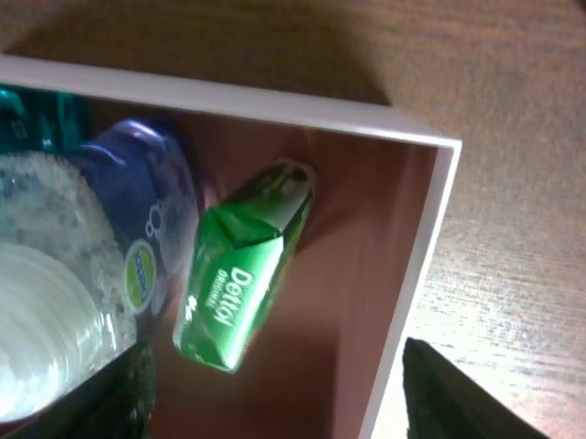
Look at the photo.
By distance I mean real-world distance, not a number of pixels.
The distance separating the spot at pixel 200,109 and the spot at pixel 71,322 is roughly 63mm.
The distance separating the spot at pixel 210,60 and the spot at pixel 549,198 is roughly 174mm.
The distance separating the spot at pixel 496,194 and the spot at pixel 202,98 is roughly 151mm.
The spot at pixel 496,194 is at a depth of 198mm.
Between the spot at pixel 210,60 and the spot at pixel 200,109, the lens is nearest to the spot at pixel 200,109.
The range from the camera to the spot at pixel 71,322 is 93mm.
The nearer to the camera, of the spot at pixel 254,132 and the spot at pixel 202,98, is the spot at pixel 202,98.
In camera coordinates, the spot at pixel 549,198 has a depth of 197mm.
